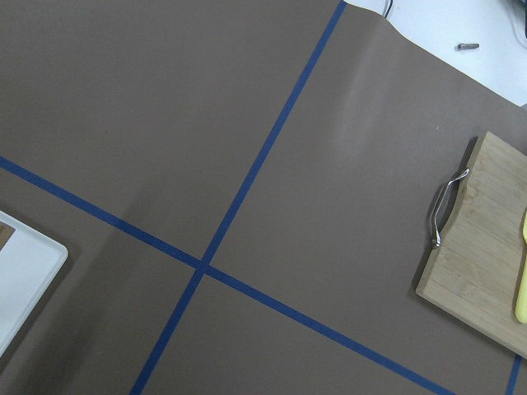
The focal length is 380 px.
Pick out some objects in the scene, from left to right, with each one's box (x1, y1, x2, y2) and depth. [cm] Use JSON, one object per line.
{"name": "white tray", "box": [0, 211, 68, 356], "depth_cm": 38.2}
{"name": "wooden cutting board", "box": [417, 132, 527, 357], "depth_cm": 46.3}
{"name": "yellow utensil", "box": [515, 211, 527, 323], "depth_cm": 46.1}

